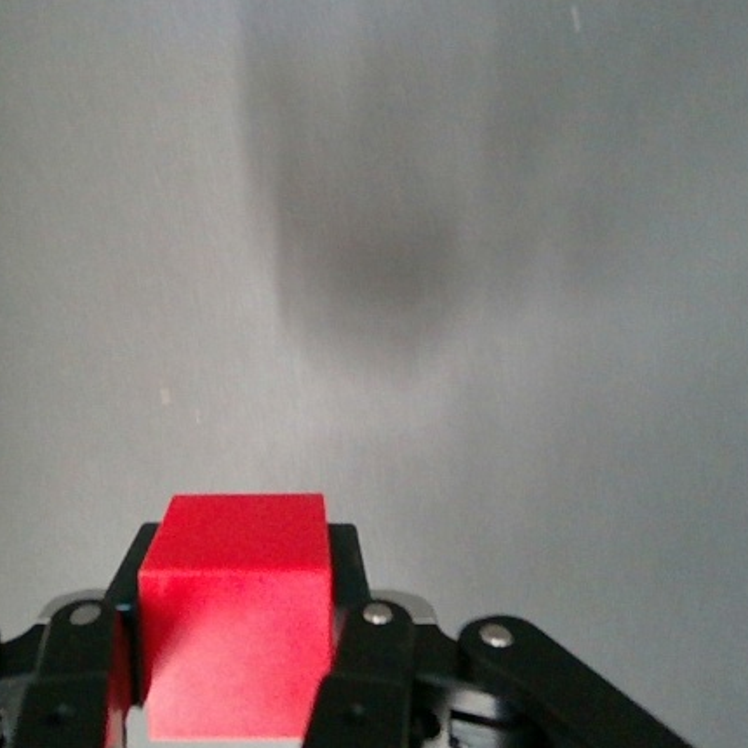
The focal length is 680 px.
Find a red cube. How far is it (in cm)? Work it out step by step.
Position in the image: (235, 611)
Opposite edges: (140, 617), (331, 617)
Span in the image = 331 - 140 = 191 px
True span ~ 3.4 cm
Depth = focal length * true span / span in the image = 680 * 3.4 / 191 = 12.1 cm
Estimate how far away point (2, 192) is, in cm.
21.4
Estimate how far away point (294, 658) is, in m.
0.120
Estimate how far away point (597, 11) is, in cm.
16.6
